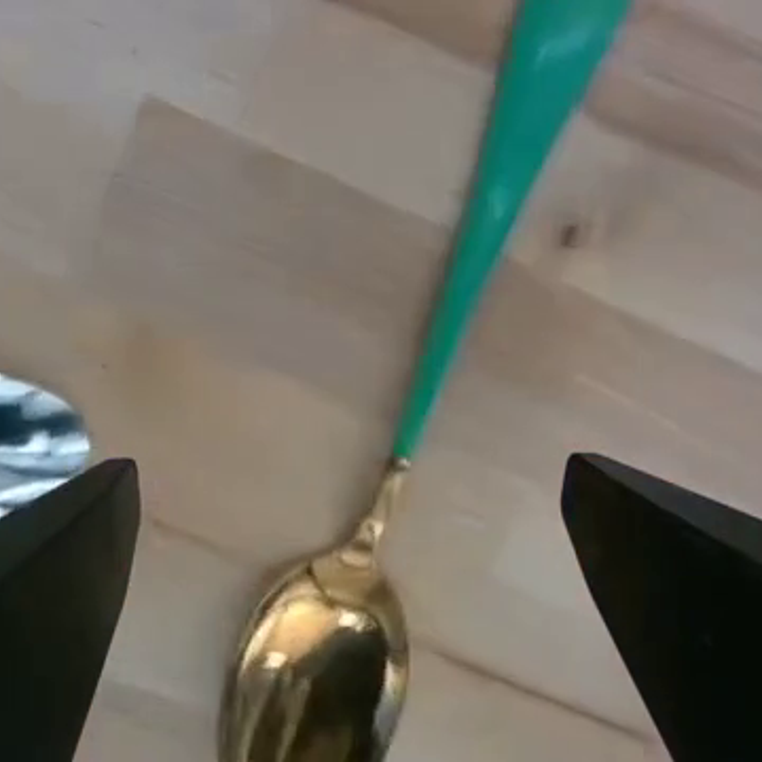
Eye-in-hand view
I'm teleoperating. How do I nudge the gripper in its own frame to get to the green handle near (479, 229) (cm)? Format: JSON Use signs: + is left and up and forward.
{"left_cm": -2.7, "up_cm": 3.3, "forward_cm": 5.2}
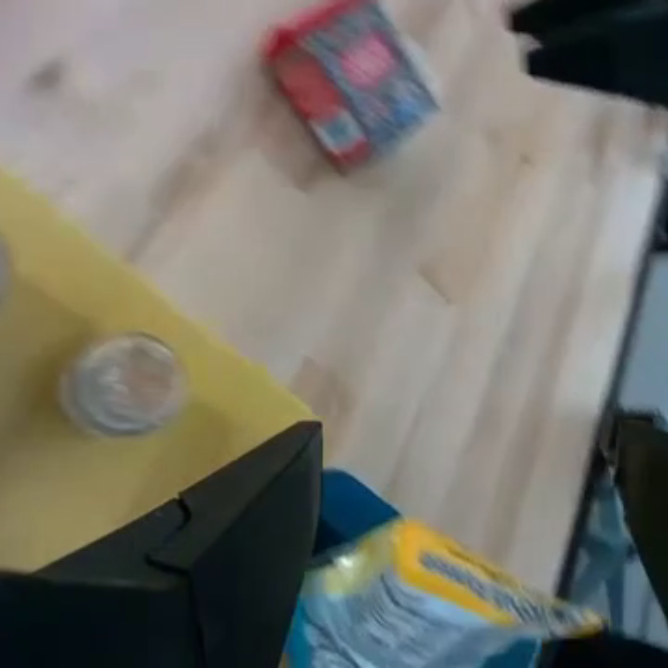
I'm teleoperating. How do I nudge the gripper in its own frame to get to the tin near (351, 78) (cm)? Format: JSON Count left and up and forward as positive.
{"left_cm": 4.8, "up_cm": 7.7, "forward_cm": 25.0}
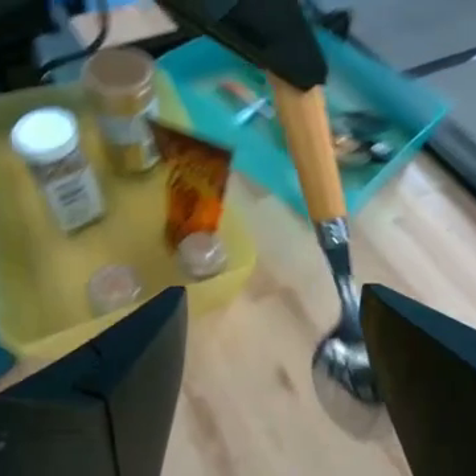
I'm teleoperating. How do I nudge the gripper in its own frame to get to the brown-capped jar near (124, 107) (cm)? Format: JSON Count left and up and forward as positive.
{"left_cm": 10.9, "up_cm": 2.9, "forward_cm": 27.4}
